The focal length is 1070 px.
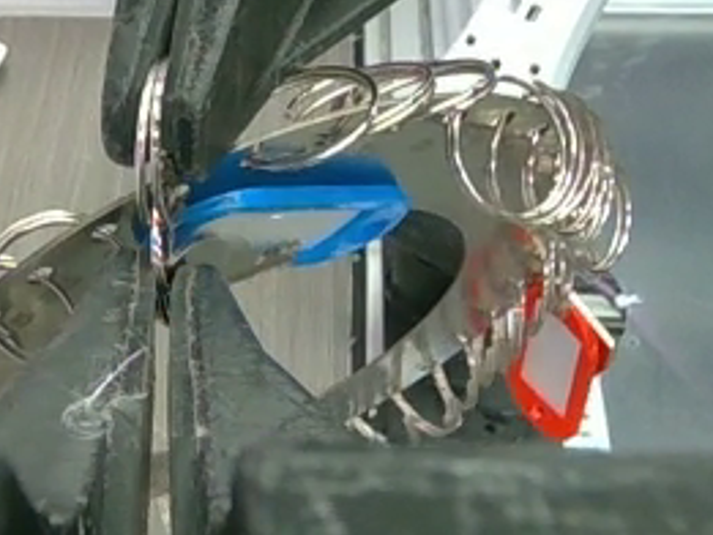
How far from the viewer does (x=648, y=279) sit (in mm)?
676

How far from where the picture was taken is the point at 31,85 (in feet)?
2.448

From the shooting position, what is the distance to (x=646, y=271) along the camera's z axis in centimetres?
67.9

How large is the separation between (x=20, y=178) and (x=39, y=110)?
2.47 inches

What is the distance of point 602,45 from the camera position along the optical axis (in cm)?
79.0

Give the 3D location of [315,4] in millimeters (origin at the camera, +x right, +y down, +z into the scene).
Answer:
(-7, -43, 173)

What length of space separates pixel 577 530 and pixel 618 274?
65.6 cm

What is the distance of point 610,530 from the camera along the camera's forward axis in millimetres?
37

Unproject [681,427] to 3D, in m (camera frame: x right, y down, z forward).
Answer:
(0.170, 0.084, 0.621)

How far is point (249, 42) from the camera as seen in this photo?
0.462ft

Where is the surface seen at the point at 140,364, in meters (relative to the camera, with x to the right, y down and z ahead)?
(-0.022, 0.010, 0.106)

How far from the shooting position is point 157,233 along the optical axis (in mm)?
135

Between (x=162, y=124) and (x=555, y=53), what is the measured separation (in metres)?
0.408

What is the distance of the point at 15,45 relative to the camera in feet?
2.526

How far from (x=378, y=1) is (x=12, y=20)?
680mm

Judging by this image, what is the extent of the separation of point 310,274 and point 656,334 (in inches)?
7.90

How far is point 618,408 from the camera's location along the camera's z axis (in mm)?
626
